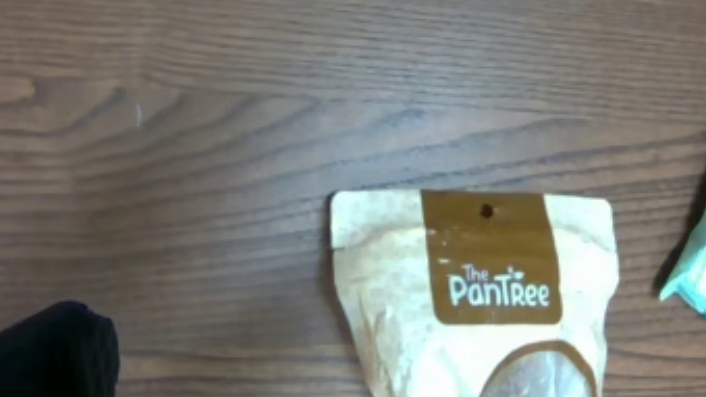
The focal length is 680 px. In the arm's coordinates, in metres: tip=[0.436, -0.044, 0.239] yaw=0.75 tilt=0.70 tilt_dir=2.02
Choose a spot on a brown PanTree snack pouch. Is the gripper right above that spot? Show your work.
Brown PanTree snack pouch: at (474, 271)
Going straight down, the gripper lands at: (302, 273)
Offset right in the image ≈ 0.076 m
Offset up in the image ≈ 0.003 m
Image right, in the arm's axes = (cos(yaw), sin(yaw)) = (cos(0.75), sin(0.75)) = (0.732, 0.682)
Image up, in the arm's axes = (-sin(yaw), cos(yaw)) = (-0.682, 0.732)
Move = offset right · image right + offset up · image up = 0.076 · (0.732, 0.682) + 0.003 · (-0.682, 0.732) = (0.054, 0.054) m
Goal = tip + move = (0.436, -0.044) + (0.054, 0.054) = (0.490, 0.010) m
Length of the move = √(0.054² + 0.054²) = 0.076 m
Lined up (within 0.02 m)? 0.076 ≥ 0.02, so no
